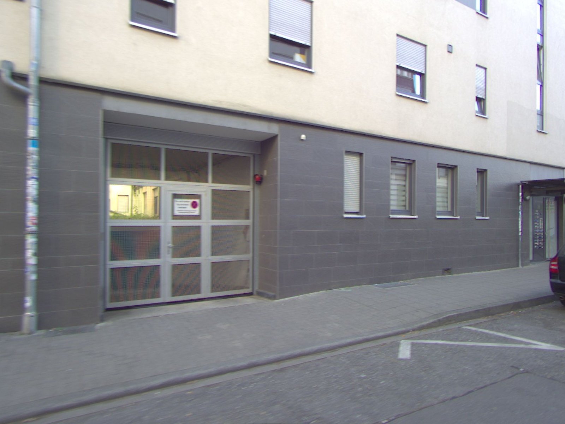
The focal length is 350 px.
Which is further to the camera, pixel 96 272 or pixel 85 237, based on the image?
pixel 96 272

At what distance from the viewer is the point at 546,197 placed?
12.6 m

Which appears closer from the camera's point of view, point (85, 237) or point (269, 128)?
point (85, 237)

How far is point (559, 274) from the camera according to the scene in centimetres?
642

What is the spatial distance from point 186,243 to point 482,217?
9.35m

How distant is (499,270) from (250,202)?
23.6ft

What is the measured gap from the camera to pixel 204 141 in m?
6.81

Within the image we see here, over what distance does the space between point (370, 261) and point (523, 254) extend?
6.84 m

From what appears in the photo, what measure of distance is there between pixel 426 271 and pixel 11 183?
28.7ft

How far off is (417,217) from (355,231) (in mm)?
2096

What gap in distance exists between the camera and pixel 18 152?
4628mm

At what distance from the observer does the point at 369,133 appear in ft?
26.3

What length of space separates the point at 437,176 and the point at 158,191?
7473 mm

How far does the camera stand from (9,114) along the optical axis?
456cm

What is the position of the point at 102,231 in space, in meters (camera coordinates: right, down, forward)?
(-3.09, 0.32, 5.90)

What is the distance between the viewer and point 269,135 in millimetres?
6983

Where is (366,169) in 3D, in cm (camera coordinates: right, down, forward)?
(189, -93, 793)

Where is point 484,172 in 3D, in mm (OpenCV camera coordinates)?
(5969, -1112, 10451)

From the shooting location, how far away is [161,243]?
6.40 metres

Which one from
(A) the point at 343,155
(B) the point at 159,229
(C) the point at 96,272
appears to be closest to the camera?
(C) the point at 96,272

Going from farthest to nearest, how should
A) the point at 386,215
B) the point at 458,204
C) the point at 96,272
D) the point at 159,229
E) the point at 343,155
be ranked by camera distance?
1. the point at 458,204
2. the point at 386,215
3. the point at 343,155
4. the point at 159,229
5. the point at 96,272

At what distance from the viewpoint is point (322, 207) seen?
23.9ft

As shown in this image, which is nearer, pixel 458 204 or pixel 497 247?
pixel 458 204
